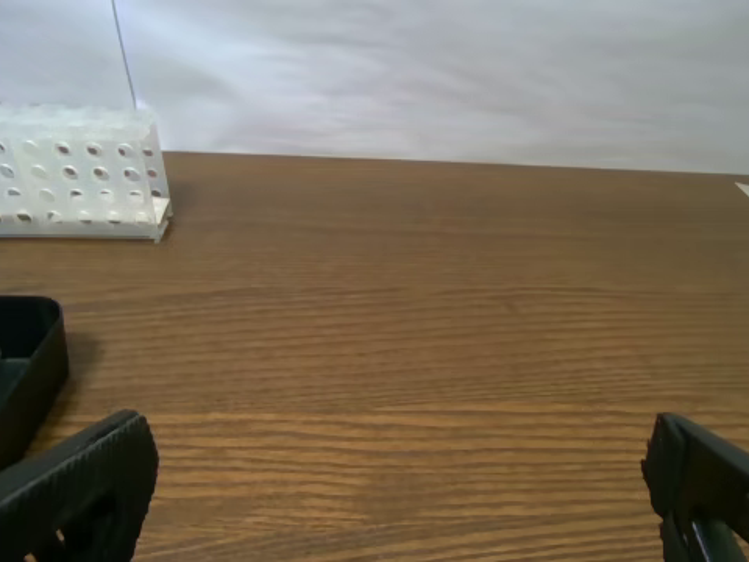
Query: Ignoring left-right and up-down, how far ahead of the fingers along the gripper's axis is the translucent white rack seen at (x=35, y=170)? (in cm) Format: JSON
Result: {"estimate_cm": 28}
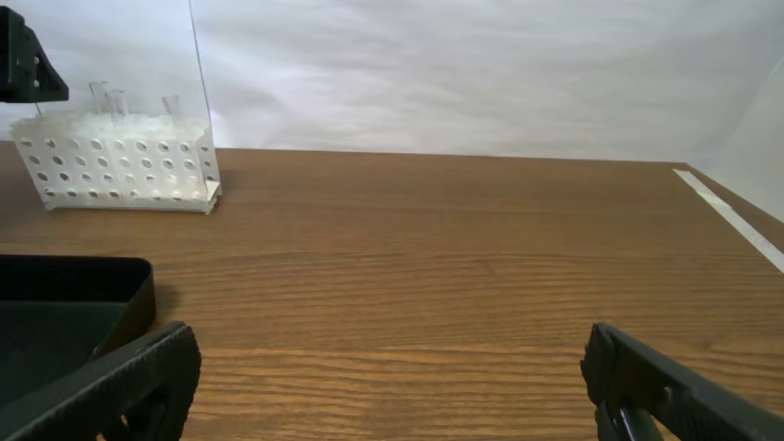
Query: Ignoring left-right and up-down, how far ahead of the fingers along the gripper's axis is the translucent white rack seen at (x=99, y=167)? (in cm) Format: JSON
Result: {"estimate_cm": 29}
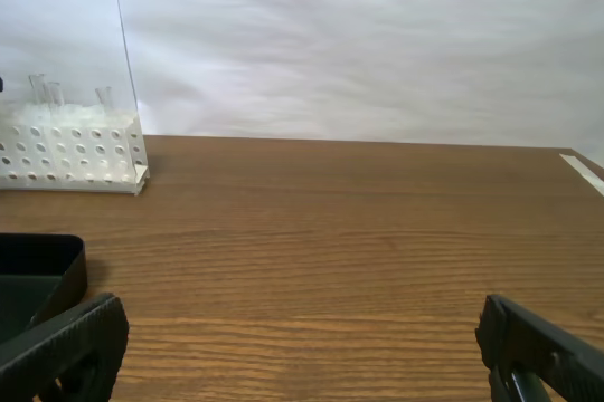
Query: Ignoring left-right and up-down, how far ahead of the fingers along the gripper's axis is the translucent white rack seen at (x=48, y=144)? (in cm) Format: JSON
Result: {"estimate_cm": 29}
